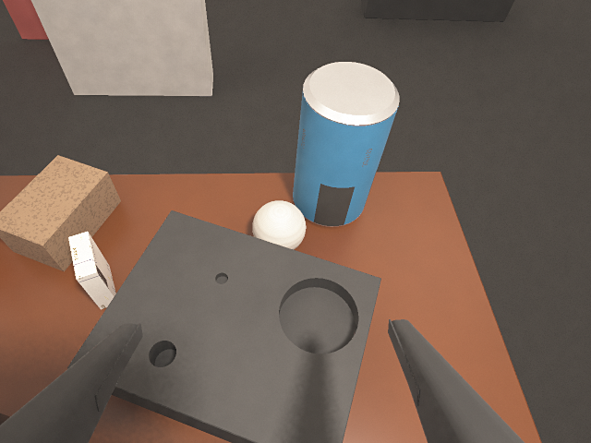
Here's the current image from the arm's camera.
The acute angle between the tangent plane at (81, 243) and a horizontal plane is 0°.
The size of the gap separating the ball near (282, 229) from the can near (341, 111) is 1.1 cm.
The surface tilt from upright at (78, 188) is 90°.
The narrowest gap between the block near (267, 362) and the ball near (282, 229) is 0.9 cm.
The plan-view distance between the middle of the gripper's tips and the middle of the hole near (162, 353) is 6.3 cm.
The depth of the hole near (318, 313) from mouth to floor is 1.4 cm.
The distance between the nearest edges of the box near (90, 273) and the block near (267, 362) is 1.8 cm.
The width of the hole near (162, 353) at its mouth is 1.6 cm.
